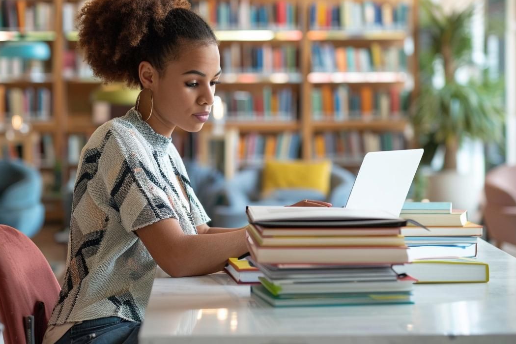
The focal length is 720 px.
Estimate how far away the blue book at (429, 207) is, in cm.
134.2
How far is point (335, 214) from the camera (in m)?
1.05
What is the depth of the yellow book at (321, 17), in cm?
706.6
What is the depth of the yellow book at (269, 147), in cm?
716.8
